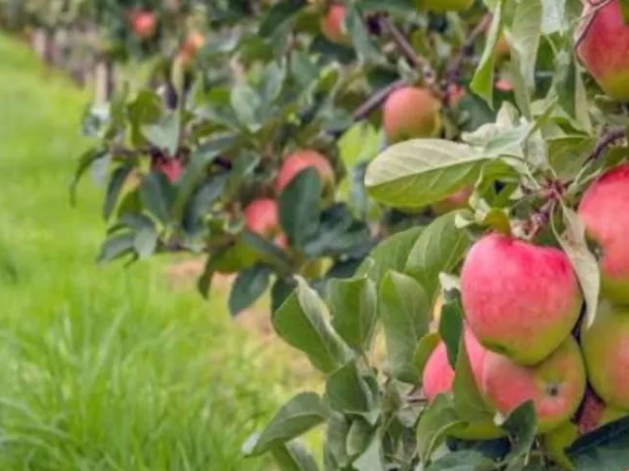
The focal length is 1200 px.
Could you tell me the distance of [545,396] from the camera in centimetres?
68

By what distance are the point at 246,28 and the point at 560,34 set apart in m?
2.04

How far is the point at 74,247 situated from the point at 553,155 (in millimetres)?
2723

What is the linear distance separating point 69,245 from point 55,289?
81 centimetres

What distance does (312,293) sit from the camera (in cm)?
85

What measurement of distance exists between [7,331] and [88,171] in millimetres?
2536

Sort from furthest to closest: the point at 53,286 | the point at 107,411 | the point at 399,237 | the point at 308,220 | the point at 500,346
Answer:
the point at 53,286, the point at 107,411, the point at 308,220, the point at 399,237, the point at 500,346

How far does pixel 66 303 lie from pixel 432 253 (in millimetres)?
1573

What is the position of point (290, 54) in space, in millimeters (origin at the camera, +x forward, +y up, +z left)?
(1611, 243, 33)

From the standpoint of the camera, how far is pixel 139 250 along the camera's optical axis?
1441 millimetres

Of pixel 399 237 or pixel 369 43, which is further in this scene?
pixel 369 43

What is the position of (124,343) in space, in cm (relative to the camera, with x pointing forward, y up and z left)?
(216, -19, 34)

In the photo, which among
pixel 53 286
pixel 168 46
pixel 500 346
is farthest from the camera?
pixel 168 46

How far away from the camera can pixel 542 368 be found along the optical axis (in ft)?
2.22

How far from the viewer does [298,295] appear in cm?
84

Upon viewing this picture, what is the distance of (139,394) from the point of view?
5.78ft

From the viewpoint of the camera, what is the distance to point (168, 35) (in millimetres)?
4166

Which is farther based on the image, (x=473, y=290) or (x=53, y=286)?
(x=53, y=286)

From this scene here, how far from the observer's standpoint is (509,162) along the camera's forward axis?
2.20ft

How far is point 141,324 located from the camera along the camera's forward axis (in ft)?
7.46

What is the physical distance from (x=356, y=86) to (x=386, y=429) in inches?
35.3

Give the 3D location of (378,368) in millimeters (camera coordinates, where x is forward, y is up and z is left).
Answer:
(883, -97, -47)

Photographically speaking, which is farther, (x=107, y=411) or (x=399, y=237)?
(x=107, y=411)
